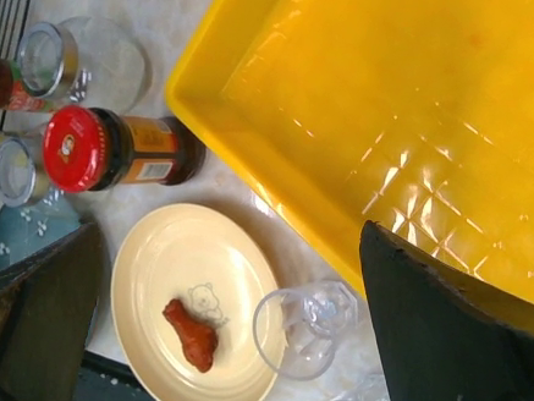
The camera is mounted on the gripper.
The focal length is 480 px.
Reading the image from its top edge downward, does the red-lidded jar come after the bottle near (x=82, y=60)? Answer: yes
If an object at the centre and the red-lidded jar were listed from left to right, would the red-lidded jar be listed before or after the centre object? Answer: before
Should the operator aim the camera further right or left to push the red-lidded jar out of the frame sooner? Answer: right
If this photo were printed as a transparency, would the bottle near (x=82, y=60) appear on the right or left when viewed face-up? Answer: left
